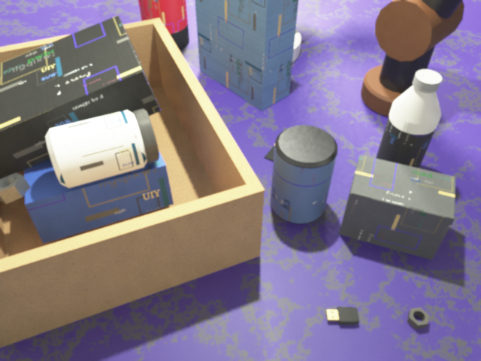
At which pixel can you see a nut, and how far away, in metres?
(13,188), 0.497 metres

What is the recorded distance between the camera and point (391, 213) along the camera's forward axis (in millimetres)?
509

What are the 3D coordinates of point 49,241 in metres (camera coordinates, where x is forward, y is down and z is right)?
(0.534, 0.073, -0.229)

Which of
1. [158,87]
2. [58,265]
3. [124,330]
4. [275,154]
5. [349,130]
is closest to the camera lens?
[58,265]

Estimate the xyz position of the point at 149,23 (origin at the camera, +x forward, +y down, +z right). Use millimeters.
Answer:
(697, -245, -142)

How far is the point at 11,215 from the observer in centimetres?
58.2

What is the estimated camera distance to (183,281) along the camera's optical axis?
1.695ft

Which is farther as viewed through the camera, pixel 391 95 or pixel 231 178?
pixel 391 95

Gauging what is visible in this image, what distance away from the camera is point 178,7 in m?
0.811

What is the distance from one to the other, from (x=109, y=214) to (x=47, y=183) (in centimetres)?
8.0

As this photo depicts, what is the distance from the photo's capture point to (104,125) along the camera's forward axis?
48.8cm

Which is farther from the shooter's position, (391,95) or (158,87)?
(158,87)

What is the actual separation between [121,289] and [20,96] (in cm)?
26.7

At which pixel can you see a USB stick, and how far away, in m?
(343,316), 0.482 m

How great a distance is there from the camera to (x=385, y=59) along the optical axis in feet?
2.327

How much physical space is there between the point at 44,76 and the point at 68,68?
32 millimetres

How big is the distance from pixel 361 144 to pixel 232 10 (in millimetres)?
282

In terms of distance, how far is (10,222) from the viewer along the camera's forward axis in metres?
0.575

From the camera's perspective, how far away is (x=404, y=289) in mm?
514
